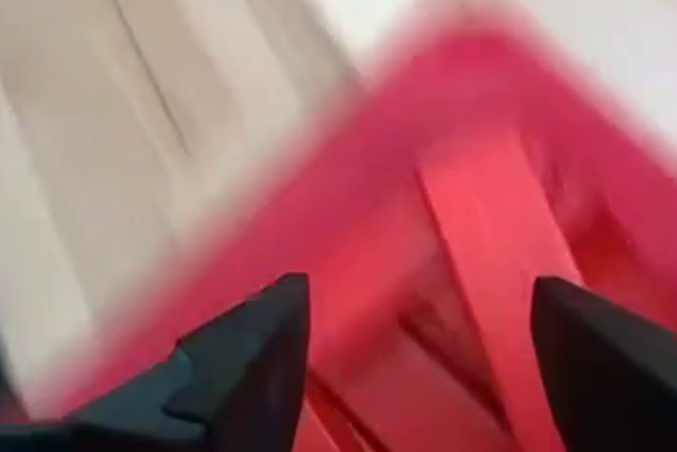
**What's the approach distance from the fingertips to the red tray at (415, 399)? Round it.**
6 centimeters.

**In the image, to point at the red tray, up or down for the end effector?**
Down.

